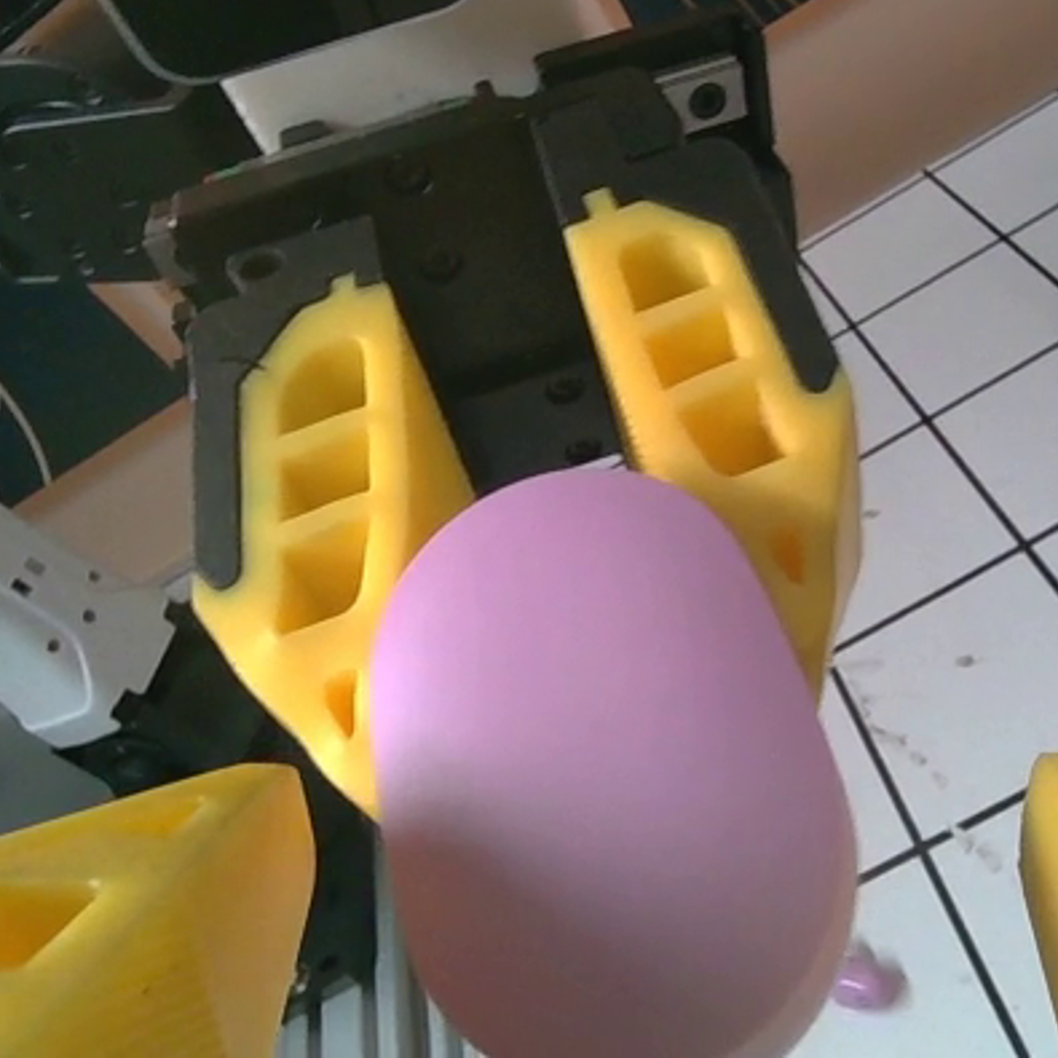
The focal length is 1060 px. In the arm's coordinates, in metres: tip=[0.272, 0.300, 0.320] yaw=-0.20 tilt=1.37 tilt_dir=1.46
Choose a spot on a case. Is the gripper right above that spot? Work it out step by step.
Case: at (590, 764)
Going straight down, the gripper lands at: (665, 816)
Gap right in the image: about -0.003 m
Gap up in the image: about -0.001 m
Image right, in the arm's axes = (cos(yaw), sin(yaw)) = (cos(-0.20), sin(-0.20)) = (0.980, -0.199)
Image up, in the arm's axes = (-sin(yaw), cos(yaw)) = (0.199, 0.980)
Move = gap right * image right + gap up * image up = -0.003 * (0.980, -0.199) + (-0.001) * (0.199, 0.980) = (-0.003, 0.000) m
Goal = tip + move = (0.272, 0.300) + (-0.003, 0.000) = (0.269, 0.300) m
Distance to move = sqrt((-0.003)^2 + 0.000^2) = 0.003 m
Lined up (within 0.02 m)? 0.003 < 0.02, so yes
